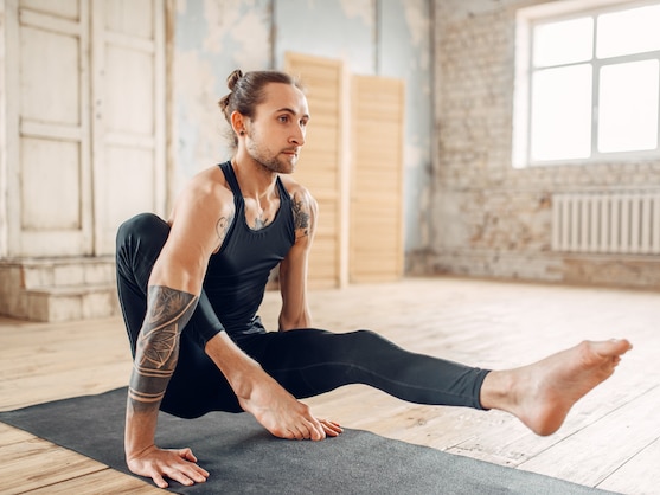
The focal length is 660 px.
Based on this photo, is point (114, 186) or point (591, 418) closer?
point (591, 418)

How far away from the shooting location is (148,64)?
5080mm

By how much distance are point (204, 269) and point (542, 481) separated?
2.94ft

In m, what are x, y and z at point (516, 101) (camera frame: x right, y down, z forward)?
(1.99, -1.57, 7.08)

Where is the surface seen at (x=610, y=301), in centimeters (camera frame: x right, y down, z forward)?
(219, 42, 516)

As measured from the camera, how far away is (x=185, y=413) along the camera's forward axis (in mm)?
1747

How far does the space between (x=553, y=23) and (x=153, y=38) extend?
14.0 ft

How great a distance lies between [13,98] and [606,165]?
17.0 ft

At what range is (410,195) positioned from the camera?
7.44m

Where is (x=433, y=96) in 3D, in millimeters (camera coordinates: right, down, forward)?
(1199, -1758, 7698)

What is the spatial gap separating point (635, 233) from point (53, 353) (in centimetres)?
521

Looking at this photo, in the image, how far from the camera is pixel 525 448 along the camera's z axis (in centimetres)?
175

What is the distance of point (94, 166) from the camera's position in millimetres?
4726

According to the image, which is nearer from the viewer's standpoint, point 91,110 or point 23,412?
point 23,412

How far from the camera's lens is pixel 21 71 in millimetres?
4365

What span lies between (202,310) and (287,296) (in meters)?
0.36

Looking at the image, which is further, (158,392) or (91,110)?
(91,110)

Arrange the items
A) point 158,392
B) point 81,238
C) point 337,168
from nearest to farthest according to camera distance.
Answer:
1. point 158,392
2. point 81,238
3. point 337,168

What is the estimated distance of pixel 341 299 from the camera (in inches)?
204

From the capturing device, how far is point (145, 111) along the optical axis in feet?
16.6

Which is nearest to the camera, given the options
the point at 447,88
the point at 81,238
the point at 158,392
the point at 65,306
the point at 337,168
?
the point at 158,392

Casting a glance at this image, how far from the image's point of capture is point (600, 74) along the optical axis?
6.59 metres

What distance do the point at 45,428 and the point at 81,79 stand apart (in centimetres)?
341
